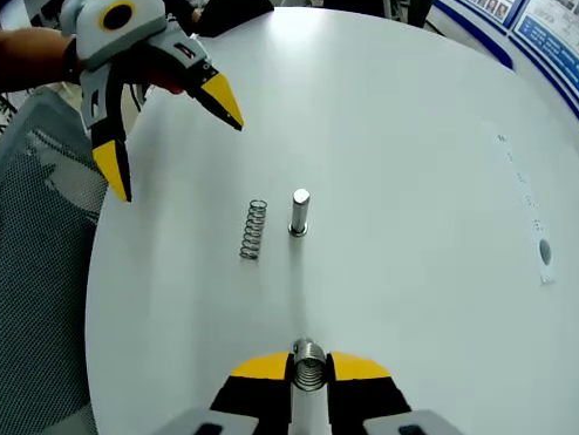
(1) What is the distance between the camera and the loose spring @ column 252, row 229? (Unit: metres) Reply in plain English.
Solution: Measured from the camera, the loose spring @ column 252, row 229 is 0.218 meters away.
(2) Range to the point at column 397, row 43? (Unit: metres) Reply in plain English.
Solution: From where the picture was taken, the point at column 397, row 43 is about 0.410 meters away.
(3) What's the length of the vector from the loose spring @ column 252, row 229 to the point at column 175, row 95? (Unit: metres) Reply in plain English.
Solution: The distance separating the loose spring @ column 252, row 229 and the point at column 175, row 95 is roughly 0.253 meters.
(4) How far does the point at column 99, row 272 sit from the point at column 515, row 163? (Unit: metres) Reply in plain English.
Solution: Measured in 3D, the distance from the point at column 515, row 163 to the point at column 99, row 272 is 0.597 meters.
